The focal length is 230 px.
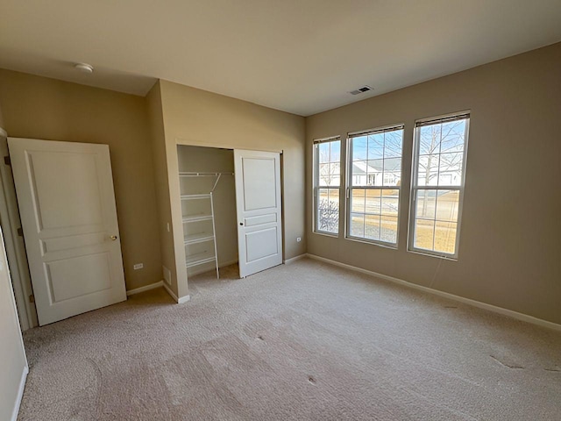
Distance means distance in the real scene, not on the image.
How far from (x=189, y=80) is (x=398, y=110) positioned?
9.20 ft

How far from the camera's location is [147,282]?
134 inches

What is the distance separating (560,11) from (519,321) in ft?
9.39

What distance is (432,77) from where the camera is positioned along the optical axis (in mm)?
2834

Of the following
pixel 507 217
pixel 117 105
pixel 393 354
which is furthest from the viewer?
pixel 117 105

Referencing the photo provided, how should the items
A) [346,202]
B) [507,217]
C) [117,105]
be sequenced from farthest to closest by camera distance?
1. [346,202]
2. [117,105]
3. [507,217]

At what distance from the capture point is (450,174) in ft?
9.43

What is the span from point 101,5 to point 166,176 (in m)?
1.62

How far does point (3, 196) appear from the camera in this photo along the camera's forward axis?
7.57ft

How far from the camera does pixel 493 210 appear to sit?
8.49 feet

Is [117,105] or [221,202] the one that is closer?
[117,105]

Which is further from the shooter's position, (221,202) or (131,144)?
(221,202)

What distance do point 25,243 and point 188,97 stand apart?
2.42 metres

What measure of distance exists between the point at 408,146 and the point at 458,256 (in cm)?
157

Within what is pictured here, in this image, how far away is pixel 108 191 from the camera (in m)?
2.89

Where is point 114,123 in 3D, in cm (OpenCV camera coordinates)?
(-219, -115, 298)

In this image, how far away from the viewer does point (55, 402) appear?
65.4 inches

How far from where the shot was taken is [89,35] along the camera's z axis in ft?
6.14

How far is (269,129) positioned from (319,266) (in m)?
2.60

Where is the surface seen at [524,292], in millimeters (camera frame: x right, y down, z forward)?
(2643, 887, 2451)

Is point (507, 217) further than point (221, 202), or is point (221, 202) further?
point (221, 202)

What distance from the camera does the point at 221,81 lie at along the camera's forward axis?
9.17 ft

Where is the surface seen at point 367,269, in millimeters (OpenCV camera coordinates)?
(1451, 984, 3766)
